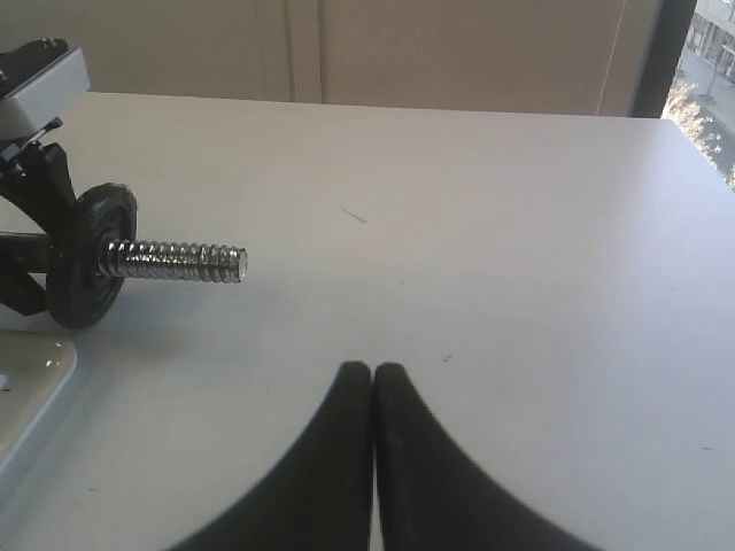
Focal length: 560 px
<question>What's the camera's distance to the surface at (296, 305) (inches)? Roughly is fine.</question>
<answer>14 inches</answer>
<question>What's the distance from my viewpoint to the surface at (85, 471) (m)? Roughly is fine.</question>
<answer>0.26 meters</answer>
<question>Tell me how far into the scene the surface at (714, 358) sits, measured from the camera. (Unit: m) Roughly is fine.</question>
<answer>0.33 meters</answer>
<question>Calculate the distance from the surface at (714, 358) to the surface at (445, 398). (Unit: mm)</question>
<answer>163 millimeters</answer>
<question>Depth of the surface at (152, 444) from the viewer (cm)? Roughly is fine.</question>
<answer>28 centimeters</answer>
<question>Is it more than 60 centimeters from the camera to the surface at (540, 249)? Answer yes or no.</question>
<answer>no</answer>
